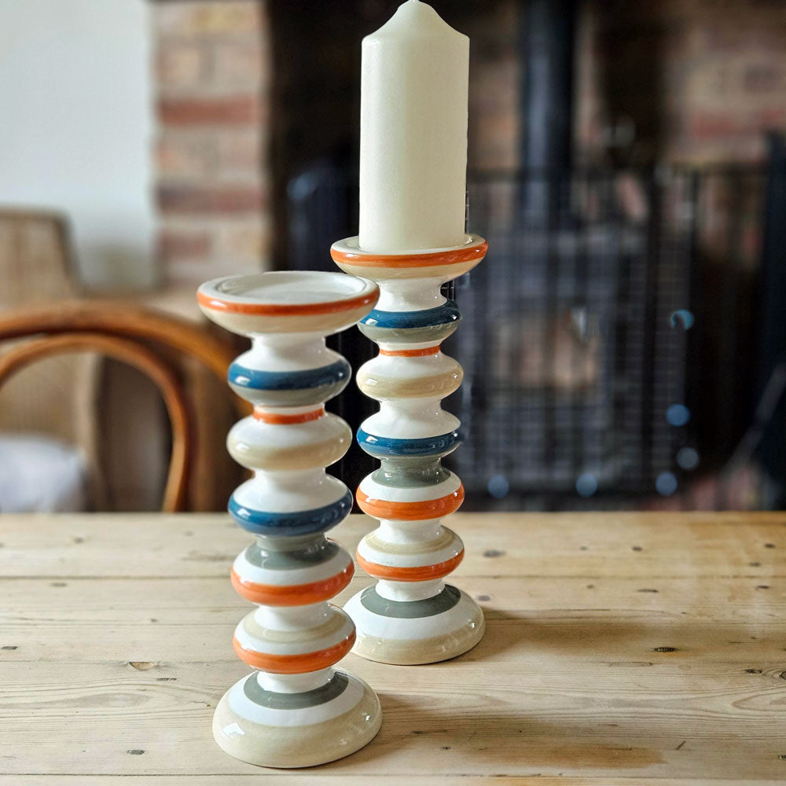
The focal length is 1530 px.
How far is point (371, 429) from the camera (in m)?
1.004
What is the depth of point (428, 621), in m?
1.001
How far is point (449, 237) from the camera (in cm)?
98.3
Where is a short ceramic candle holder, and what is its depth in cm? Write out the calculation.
Position in the image: (291, 519)
Endpoints: (288, 272), (295, 763)
Span in pixels = √((295 − 288)² + (763 − 272)²) = 491 px
Physical span ≈ 28.1 cm
Depth = focal length × physical span ÷ span in pixels = 1530 × 28.1 ÷ 491 = 87.6 cm
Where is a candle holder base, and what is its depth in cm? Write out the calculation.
Position in the image: (413, 458)
Endpoints: (409, 251), (413, 662)
Span in pixels = √((413 − 409)² + (662 − 251)²) = 411 px
Physical span ≈ 26.9 cm
Depth = focal length × physical span ÷ span in pixels = 1530 × 26.9 ÷ 411 = 100.1 cm
